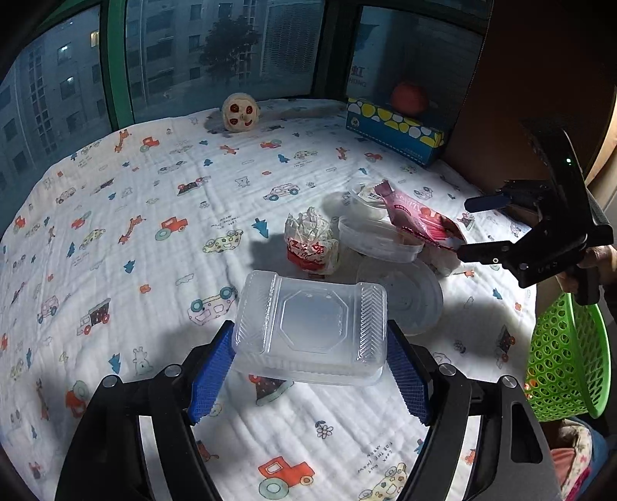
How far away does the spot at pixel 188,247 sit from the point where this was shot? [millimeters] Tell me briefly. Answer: The distance between the lens and the spot at pixel 188,247 is 240 mm.
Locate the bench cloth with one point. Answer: 161,200
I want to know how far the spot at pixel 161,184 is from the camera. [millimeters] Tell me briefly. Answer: The spot at pixel 161,184 sits 307 mm from the camera.
